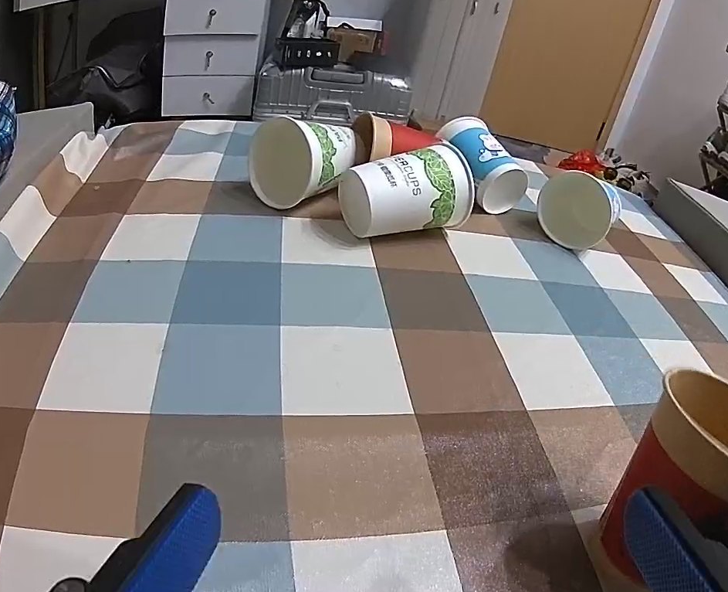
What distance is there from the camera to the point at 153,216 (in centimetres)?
33.6

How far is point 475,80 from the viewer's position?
1.57 metres

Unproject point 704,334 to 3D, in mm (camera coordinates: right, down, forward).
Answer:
(297, 26, 340)

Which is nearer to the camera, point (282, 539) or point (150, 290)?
point (282, 539)

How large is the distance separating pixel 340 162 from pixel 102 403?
0.824ft

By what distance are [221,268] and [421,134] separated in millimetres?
209

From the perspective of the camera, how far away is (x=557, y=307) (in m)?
0.32

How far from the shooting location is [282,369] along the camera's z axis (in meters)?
0.23

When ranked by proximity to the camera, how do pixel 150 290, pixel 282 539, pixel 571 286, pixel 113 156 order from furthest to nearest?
pixel 113 156 → pixel 571 286 → pixel 150 290 → pixel 282 539

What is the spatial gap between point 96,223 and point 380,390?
0.25m

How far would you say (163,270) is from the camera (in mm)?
285

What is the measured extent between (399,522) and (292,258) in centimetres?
19.1

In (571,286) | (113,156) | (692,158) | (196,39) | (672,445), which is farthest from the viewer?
(692,158)

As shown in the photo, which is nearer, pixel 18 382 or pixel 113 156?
pixel 18 382

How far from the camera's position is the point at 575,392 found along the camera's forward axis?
10.04 inches

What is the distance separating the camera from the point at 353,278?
12.11 inches

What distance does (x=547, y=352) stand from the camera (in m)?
0.28

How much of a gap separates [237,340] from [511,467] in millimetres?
154

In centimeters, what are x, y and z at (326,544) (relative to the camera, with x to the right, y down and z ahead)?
(-1.6, 9.4, 16.5)

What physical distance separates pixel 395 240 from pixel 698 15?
7.769 ft

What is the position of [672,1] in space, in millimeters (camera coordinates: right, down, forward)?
(1479, -1589, 1704)

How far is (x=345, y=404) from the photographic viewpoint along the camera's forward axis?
0.22m

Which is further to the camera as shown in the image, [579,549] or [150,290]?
[150,290]
